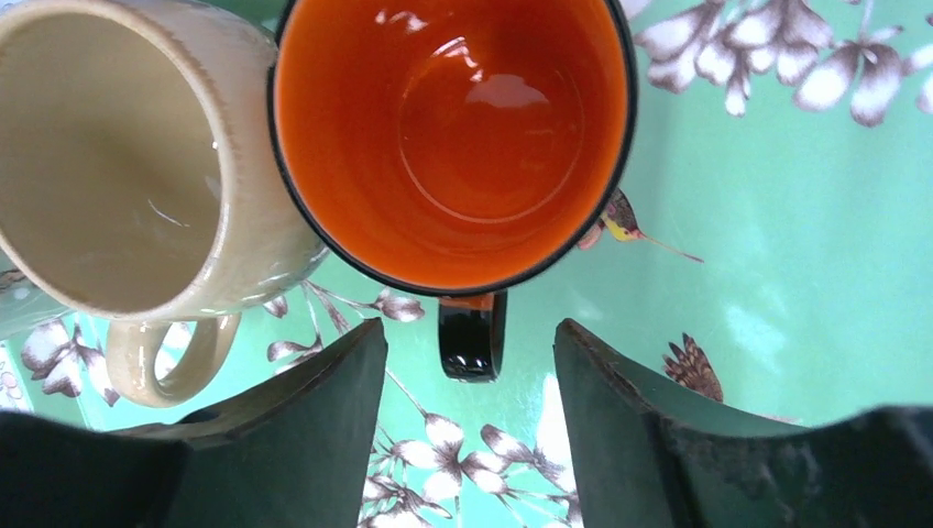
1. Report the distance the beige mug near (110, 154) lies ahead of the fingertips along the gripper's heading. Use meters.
0.052 m in the pointing direction.
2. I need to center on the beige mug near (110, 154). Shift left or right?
For the beige mug near (110, 154), it's left.
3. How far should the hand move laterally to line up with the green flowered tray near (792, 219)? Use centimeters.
Estimate: 12.2 cm to the right.
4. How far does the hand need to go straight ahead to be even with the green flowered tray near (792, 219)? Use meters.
I'd say 0.047 m.
